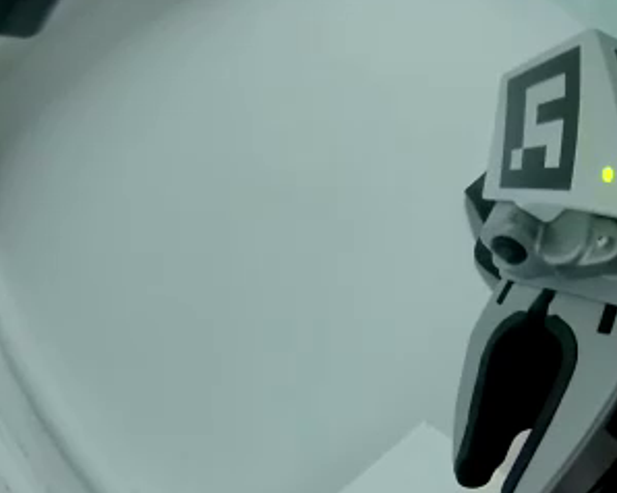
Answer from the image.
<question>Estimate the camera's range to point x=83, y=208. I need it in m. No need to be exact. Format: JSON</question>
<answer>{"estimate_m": 0.86}</answer>
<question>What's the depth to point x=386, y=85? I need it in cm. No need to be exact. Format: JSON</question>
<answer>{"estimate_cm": 112}</answer>
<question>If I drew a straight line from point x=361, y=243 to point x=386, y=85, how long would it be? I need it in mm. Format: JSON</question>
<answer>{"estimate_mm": 633}</answer>
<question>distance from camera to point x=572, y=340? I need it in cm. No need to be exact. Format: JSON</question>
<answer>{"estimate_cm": 10}</answer>
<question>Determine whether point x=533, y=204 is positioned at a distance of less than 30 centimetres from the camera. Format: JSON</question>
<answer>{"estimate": true}</answer>
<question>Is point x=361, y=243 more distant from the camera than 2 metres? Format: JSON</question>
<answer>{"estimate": false}</answer>
